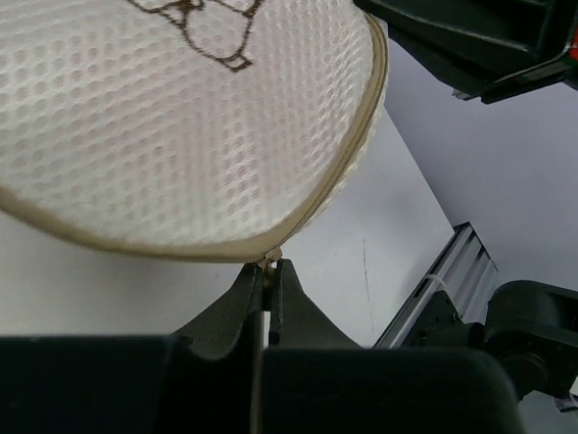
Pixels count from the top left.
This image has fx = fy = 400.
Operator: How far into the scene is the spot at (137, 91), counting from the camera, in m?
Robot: 0.112 m or so.
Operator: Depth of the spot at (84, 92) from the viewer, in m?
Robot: It's roughly 0.103 m from the lens.
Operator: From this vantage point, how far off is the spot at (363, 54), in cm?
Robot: The camera is 15.8 cm from the spot at (363, 54).
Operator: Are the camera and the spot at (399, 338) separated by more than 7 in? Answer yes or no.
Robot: yes
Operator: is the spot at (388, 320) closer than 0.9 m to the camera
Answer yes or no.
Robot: yes
